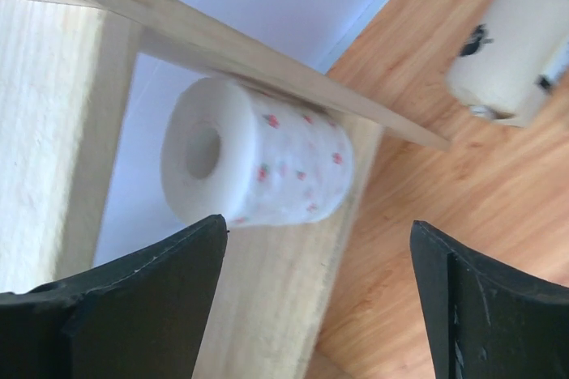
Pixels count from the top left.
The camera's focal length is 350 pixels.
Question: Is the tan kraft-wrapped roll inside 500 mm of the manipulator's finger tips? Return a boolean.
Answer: True

